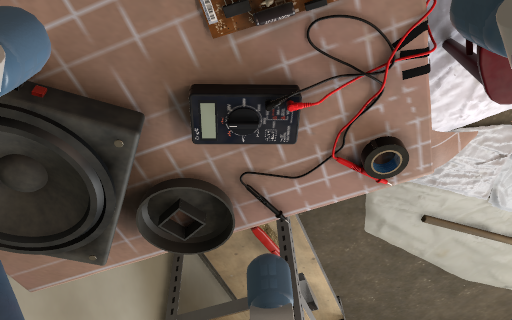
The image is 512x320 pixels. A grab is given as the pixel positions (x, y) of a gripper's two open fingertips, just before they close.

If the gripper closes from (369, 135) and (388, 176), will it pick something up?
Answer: Yes

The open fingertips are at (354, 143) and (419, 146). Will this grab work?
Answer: Yes

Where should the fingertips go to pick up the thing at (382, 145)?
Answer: [[355, 154], [410, 158]]

